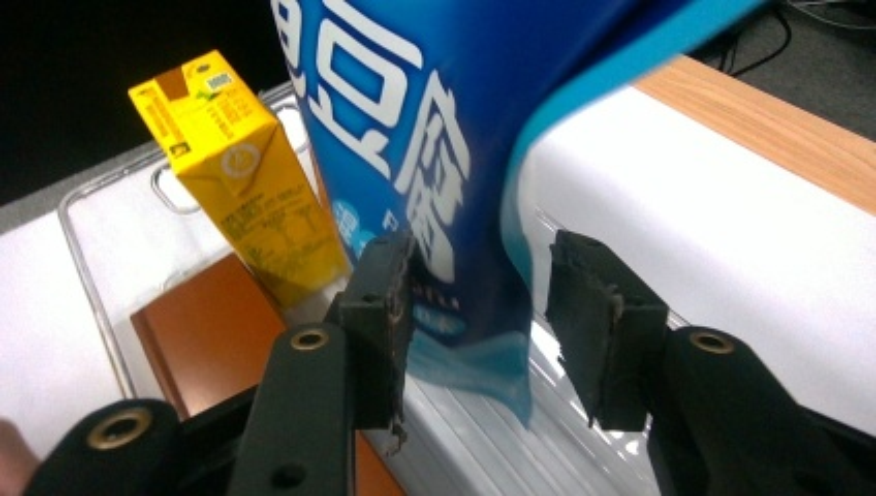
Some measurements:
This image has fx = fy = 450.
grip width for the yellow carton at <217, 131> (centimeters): 3.9
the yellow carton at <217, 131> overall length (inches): 4.6
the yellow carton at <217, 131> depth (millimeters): 163
